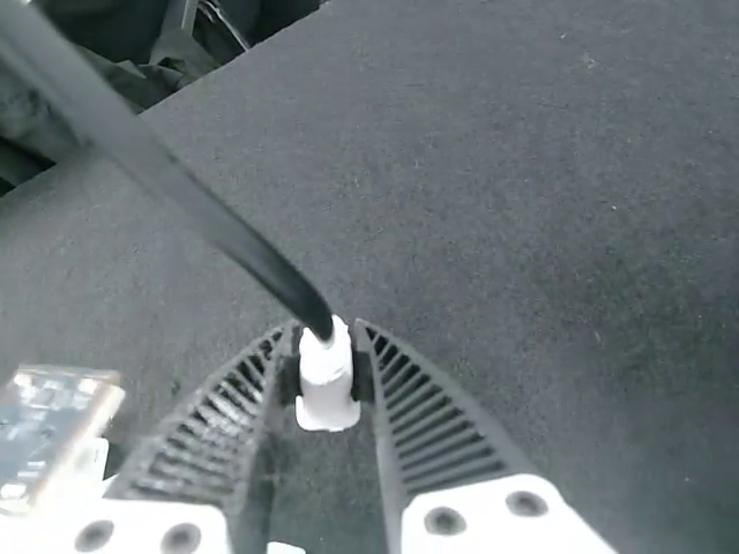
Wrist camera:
Roughly how far is the spot at column 231, row 120 from the spot at column 280, row 91 in the actual scene? Write numbers in words.
Answer:
four centimetres
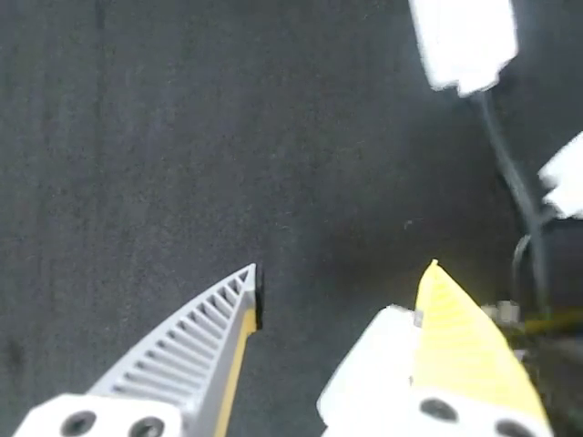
Roughly how far is the spot at column 121, row 414 from the spot at column 100, row 35 in the actual scene? Write numbers in words.
Answer:
eighteen centimetres
